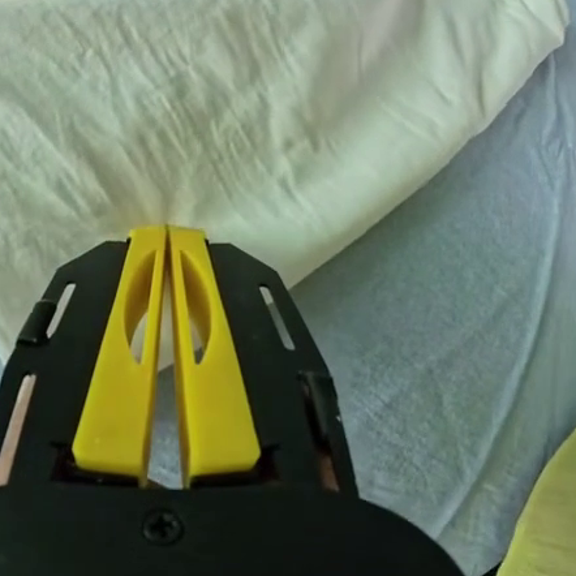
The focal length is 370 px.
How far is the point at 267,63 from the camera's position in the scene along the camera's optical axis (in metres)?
0.253

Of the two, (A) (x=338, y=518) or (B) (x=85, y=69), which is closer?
(A) (x=338, y=518)

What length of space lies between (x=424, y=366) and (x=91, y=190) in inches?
11.06

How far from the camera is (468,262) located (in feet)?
1.035

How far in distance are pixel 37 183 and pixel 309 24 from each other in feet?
0.831

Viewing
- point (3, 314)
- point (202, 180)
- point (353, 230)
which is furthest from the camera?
point (353, 230)

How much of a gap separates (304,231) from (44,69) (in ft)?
0.725

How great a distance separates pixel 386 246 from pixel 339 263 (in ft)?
0.142

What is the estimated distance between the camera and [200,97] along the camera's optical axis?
9.07 inches

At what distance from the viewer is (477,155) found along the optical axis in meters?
0.326

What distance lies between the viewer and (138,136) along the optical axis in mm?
210

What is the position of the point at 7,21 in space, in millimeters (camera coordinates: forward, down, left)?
(172, -204, 198)

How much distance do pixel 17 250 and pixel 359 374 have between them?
253 mm

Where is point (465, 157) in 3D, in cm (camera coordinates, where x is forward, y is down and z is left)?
(32.1, -11.2, -17.2)

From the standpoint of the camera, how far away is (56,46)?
19.0 centimetres

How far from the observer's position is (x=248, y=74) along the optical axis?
0.810 feet

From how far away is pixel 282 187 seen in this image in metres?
0.257

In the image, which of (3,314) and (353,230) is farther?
(353,230)

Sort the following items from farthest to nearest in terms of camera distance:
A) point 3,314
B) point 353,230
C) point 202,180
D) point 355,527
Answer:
point 353,230, point 202,180, point 3,314, point 355,527

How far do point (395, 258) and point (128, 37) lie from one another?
0.263 meters

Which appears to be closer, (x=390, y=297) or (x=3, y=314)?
(x=3, y=314)

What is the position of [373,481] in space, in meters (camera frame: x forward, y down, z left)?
(0.283, 0.154, -0.077)

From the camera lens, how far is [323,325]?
0.268m
